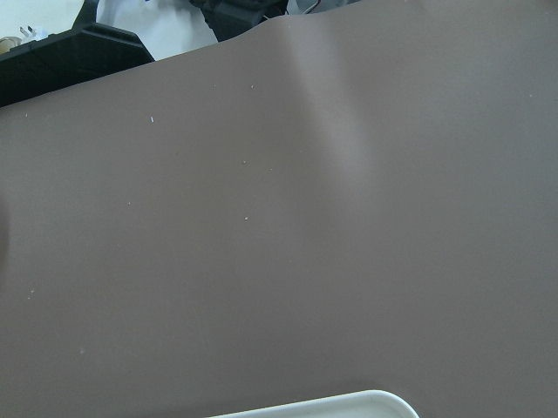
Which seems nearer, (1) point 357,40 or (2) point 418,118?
(2) point 418,118

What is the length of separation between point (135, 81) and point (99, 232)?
0.178m

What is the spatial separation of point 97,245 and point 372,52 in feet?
1.117

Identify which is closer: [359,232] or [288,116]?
[359,232]

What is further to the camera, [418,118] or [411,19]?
[411,19]

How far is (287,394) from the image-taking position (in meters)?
0.330

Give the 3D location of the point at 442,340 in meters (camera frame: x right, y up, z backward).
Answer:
(0.129, -0.103, -0.322)

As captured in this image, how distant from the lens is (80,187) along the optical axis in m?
0.429

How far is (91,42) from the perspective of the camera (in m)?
0.449

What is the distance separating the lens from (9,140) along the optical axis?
0.467 meters

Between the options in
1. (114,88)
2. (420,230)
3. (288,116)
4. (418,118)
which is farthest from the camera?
(114,88)

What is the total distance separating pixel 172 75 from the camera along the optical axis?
0.454m

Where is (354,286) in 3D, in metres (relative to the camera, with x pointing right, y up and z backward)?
(0.064, -0.064, -0.348)

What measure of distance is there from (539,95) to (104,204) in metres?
0.433

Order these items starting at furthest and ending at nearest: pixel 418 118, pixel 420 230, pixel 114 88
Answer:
pixel 114 88
pixel 418 118
pixel 420 230

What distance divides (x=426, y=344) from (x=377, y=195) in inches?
5.19

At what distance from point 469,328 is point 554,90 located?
0.233 meters

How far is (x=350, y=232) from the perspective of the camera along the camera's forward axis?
363 millimetres

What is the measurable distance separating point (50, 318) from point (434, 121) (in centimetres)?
41.1

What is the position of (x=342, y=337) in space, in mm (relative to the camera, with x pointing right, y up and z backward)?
(52, -105, -336)

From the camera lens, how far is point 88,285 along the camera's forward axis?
1.288 feet

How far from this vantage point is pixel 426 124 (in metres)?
0.381

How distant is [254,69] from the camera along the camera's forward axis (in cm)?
43.7
